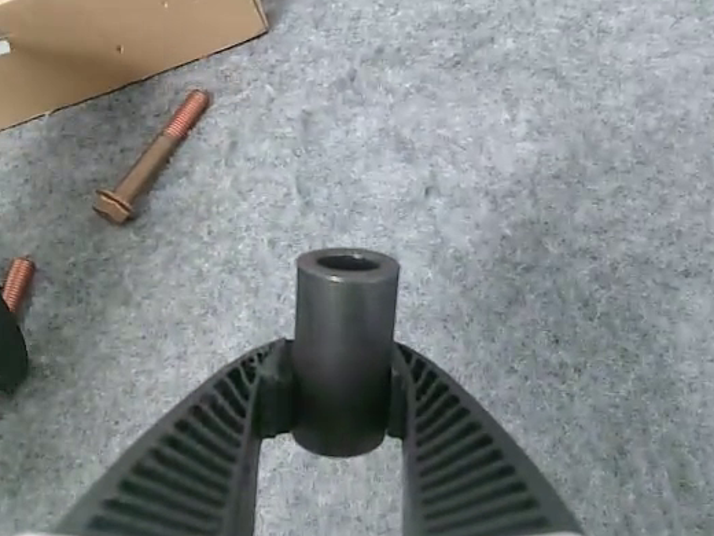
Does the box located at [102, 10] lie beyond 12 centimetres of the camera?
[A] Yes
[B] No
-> A
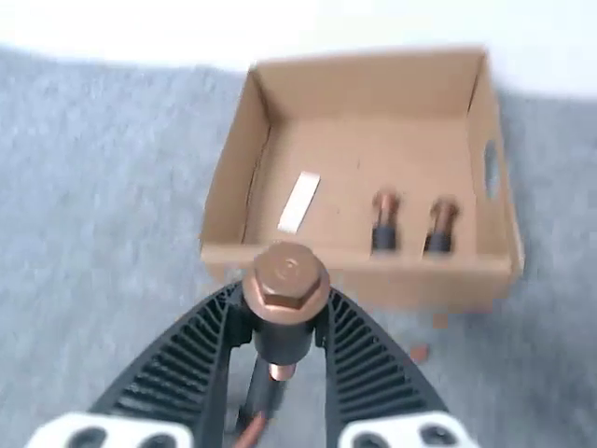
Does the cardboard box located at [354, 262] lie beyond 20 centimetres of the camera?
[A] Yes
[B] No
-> A
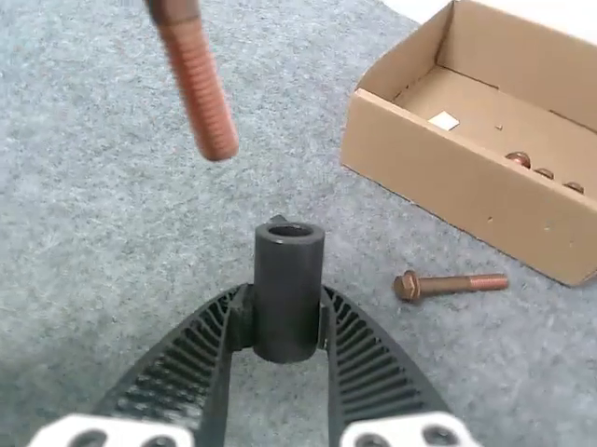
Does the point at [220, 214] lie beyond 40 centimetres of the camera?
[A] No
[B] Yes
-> A
